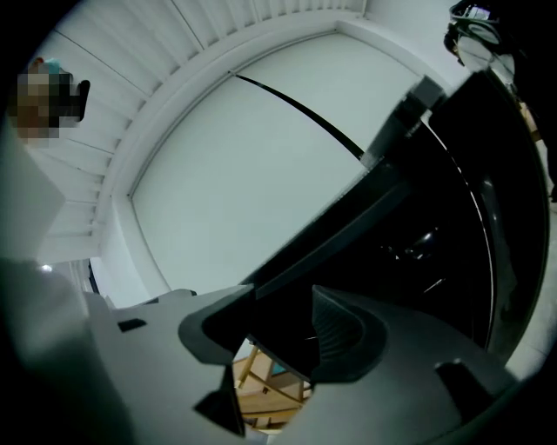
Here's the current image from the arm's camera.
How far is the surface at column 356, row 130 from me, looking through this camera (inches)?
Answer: Approximately 27.3 inches.
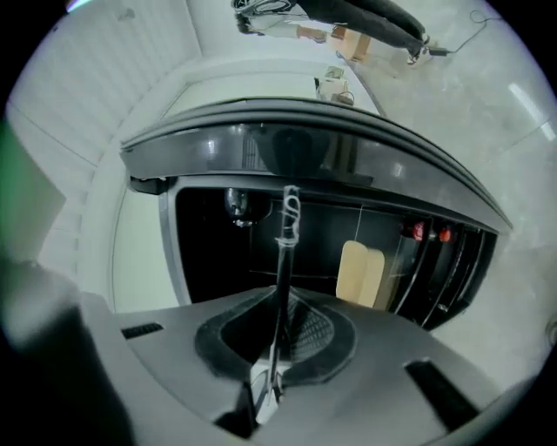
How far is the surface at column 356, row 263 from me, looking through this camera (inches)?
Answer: Approximately 11.5 inches.
